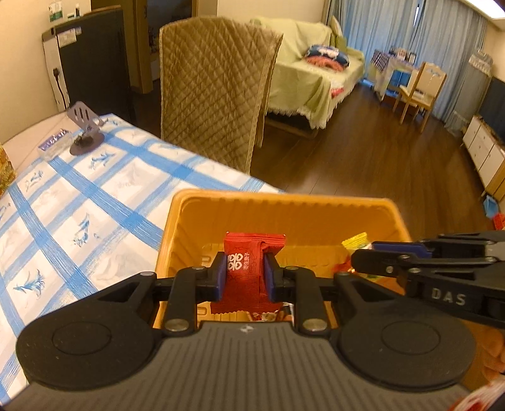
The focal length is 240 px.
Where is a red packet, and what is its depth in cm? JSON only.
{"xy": [244, 290], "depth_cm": 13.6}
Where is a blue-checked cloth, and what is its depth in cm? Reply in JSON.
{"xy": [83, 223], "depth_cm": 28.3}
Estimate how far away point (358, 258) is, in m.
0.16
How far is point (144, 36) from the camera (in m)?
1.96
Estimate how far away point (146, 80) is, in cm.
235.8
